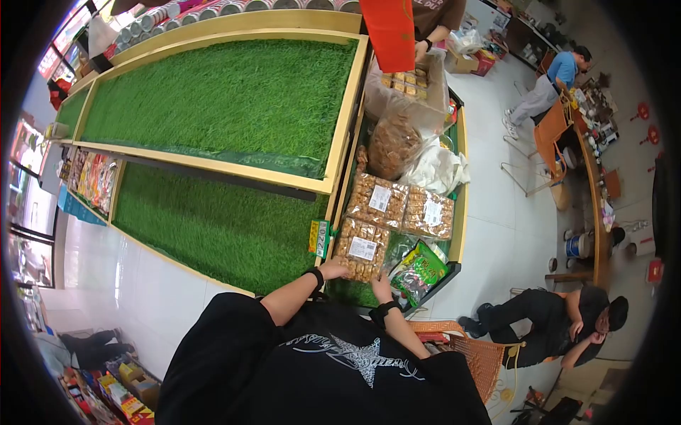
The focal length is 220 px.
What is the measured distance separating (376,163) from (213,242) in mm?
697

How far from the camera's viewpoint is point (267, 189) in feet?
1.291

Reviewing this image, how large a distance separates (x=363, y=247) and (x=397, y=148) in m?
0.344

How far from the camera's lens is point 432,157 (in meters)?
0.773

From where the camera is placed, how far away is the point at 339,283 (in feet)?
2.582

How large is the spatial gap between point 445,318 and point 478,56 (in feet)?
8.742

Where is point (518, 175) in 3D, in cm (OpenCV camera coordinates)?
(180.8, -33.1, 161.1)

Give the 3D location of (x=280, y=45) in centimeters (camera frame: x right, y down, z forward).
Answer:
(-12.7, -35.4, 36.3)

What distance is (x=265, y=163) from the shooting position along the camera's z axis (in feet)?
1.207

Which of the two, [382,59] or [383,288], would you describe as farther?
[383,288]

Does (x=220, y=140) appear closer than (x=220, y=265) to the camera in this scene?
Yes

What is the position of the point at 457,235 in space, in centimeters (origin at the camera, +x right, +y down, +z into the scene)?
(49.2, 11.3, 80.0)

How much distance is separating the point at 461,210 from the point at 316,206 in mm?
591

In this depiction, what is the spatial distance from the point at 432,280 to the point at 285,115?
71.2 cm

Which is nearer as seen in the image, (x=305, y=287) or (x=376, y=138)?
(x=305, y=287)

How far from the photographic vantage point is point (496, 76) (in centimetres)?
179.1

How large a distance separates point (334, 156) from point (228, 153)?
0.694ft

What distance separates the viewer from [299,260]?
2.373 feet

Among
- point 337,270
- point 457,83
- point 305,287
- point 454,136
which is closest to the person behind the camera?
point 305,287

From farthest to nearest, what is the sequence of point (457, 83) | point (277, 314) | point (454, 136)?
point (457, 83), point (454, 136), point (277, 314)

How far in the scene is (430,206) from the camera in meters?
0.752

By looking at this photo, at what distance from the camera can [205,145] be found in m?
0.373

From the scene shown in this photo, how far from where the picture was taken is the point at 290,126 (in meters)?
0.367
